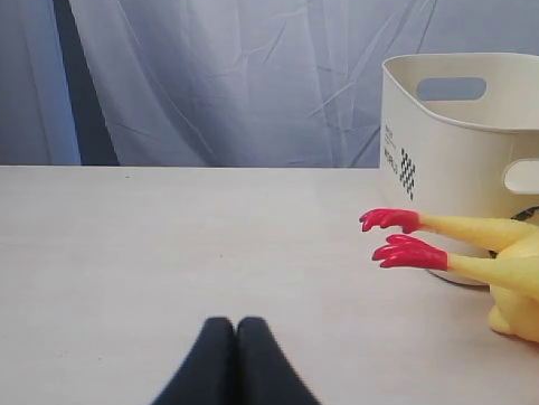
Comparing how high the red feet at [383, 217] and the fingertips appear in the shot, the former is higher.
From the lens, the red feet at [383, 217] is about 39 cm away.
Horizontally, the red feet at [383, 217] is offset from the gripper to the right.
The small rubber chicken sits 30 cm from the gripper's fingertips.
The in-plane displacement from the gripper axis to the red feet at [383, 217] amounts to 11 cm right and 7 cm down.
